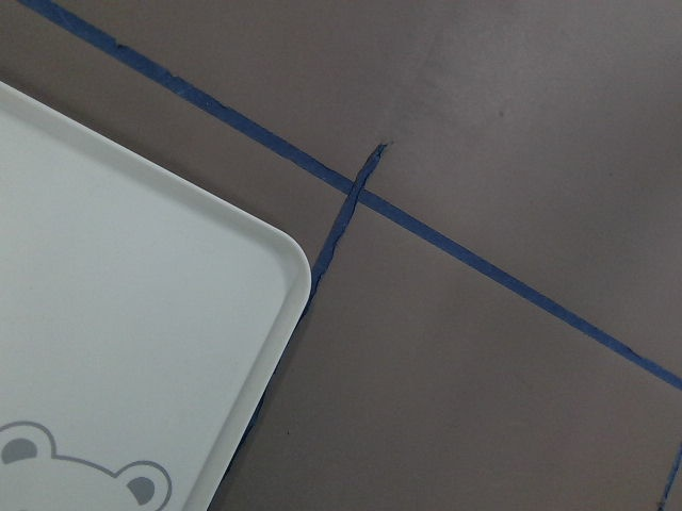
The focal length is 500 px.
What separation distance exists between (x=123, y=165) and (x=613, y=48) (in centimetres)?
39.6

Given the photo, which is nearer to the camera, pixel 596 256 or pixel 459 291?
pixel 459 291

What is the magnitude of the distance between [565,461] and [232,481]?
10.77 inches

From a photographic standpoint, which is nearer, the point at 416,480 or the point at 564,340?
the point at 416,480

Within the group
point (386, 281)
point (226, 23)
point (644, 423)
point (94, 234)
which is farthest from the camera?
point (644, 423)

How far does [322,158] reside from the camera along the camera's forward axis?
325 millimetres

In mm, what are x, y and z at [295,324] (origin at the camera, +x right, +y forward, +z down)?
(-29, 315, 42)

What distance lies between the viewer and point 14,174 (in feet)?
0.86

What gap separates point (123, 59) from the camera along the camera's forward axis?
280 millimetres

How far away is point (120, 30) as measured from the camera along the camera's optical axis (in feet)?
0.92

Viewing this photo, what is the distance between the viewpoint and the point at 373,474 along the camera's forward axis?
34.6 cm

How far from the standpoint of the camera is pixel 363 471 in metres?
0.34

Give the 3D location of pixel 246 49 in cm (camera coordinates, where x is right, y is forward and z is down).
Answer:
(-5.8, 30.5, -12.9)

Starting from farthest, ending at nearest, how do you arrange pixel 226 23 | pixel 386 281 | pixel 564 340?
pixel 564 340
pixel 386 281
pixel 226 23

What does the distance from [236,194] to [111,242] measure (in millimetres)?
76

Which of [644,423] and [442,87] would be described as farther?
[644,423]

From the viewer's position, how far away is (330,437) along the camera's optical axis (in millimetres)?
334

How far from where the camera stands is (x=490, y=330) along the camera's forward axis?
378 mm

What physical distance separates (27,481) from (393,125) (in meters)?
0.31

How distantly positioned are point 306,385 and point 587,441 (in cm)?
25.8

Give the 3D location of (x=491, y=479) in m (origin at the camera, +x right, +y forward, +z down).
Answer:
(0.116, 0.383, 0.171)

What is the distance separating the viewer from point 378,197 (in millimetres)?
341

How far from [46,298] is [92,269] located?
2.7 cm
